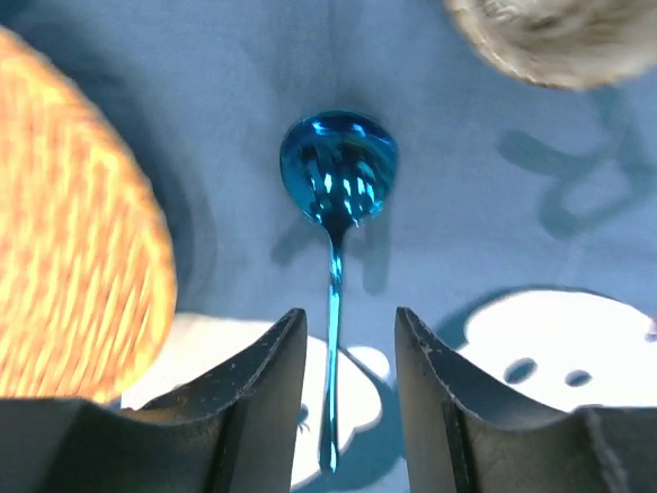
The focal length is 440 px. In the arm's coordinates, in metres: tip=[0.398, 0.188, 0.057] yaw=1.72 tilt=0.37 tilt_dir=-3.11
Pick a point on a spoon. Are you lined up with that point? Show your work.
Spoon: at (339, 157)
Spot straight below the gripper: (346, 262)
Gap right in the picture ≈ -0.002 m
Gap up in the picture ≈ 0.048 m
Picture right, in the arm's axes = (cos(yaw), sin(yaw)) = (cos(1.72), sin(1.72)) = (-0.149, 0.989)
Picture up, in the arm's axes = (-sin(yaw), cos(yaw)) = (-0.989, -0.149)
Move = gap right × picture right + gap up × picture up = -0.002 × (-0.149, 0.989) + 0.048 × (-0.989, -0.149) = (-0.047, -0.009) m
Target = tip + move = (0.398, 0.188) + (-0.047, -0.009) = (0.351, 0.179) m
Distance to move = √((-0.047)² + (-0.009)²) = 0.048 m
Lined up (within 0.02 m)? 0.048 ≥ 0.02, so no
